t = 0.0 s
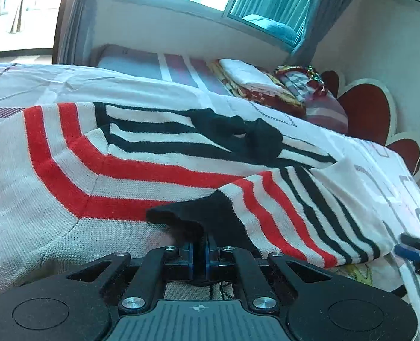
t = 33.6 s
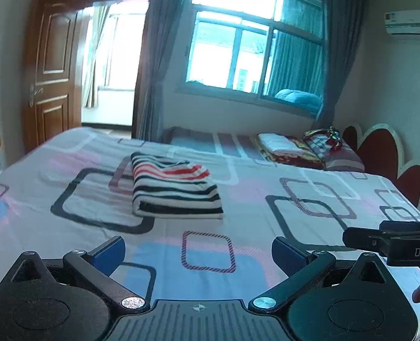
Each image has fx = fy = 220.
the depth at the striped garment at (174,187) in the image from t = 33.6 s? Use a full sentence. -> Looking through the camera, the striped garment at (174,187) in the image from t = 33.6 s is about 56 centimetres away.
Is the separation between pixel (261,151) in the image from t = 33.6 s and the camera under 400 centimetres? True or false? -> True
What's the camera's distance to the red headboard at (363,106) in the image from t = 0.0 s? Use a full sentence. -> Relative to the camera, the red headboard at (363,106) in the image from t = 0.0 s sits at a depth of 158 centimetres.
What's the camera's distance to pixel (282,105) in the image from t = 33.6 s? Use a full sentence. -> Pixel (282,105) in the image from t = 33.6 s has a depth from the camera of 238 centimetres.
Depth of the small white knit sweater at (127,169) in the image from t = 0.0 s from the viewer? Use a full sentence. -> The small white knit sweater at (127,169) in the image from t = 0.0 s lies at roughly 18 centimetres from the camera.
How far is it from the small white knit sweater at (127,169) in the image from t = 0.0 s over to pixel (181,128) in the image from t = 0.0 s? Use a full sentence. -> A string stretched from the small white knit sweater at (127,169) in the image from t = 0.0 s to pixel (181,128) in the image from t = 0.0 s would measure 10 centimetres.
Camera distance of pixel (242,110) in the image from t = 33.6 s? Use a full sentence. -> The range from the camera to pixel (242,110) in the image from t = 33.6 s is 235 centimetres.
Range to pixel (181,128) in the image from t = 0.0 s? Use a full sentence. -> The z-distance from the camera to pixel (181,128) in the image from t = 0.0 s is 26 centimetres.
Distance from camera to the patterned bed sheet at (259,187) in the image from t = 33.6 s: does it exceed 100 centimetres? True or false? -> False
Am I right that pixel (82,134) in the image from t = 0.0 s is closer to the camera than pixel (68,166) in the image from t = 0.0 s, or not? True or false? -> False
